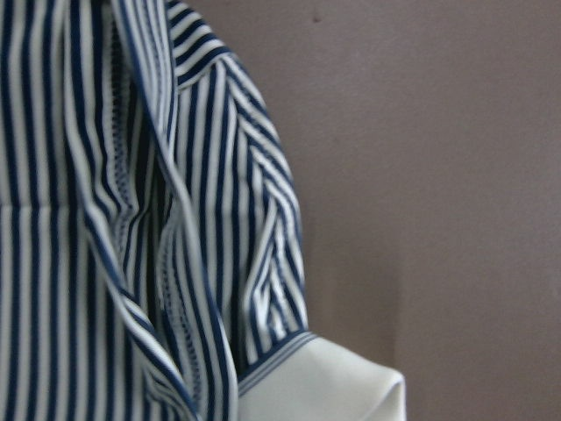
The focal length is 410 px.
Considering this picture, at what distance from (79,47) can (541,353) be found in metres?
0.229

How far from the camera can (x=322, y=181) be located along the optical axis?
16.7 centimetres

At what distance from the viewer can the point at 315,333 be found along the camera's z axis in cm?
16.3

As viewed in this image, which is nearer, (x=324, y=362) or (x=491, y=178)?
(x=324, y=362)

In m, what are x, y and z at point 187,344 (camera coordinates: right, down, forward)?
(-0.034, 0.048, 0.145)

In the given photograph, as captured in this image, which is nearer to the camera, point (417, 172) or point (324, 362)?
point (324, 362)

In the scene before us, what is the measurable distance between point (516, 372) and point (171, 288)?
0.155 m

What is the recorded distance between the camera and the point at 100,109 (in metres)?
0.145

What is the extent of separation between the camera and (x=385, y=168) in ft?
0.567

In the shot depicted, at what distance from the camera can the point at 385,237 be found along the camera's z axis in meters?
0.171

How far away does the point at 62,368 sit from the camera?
0.455 ft

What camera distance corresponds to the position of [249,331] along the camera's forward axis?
147mm

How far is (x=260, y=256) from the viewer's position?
149 mm

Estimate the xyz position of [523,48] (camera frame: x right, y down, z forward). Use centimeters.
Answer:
(11.4, -7.6, 19.0)

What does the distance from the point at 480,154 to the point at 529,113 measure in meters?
0.034

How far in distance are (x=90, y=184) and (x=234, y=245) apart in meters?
0.055

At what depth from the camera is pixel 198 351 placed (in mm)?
145

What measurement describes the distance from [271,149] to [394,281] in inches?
2.98

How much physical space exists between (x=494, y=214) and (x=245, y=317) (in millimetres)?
120

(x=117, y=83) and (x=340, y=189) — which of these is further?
(x=340, y=189)

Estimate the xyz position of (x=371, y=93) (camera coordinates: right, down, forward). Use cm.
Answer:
(3.8, -4.9, 17.3)
